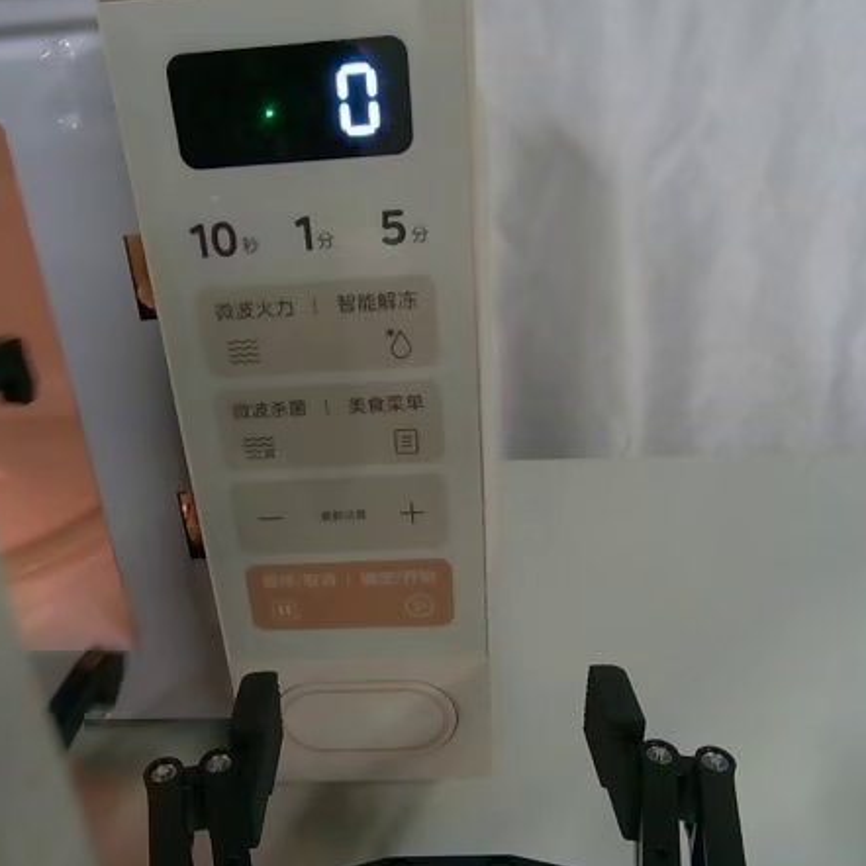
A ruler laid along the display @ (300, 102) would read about 52 mm.
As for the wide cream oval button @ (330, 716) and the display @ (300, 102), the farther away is the wide cream oval button.
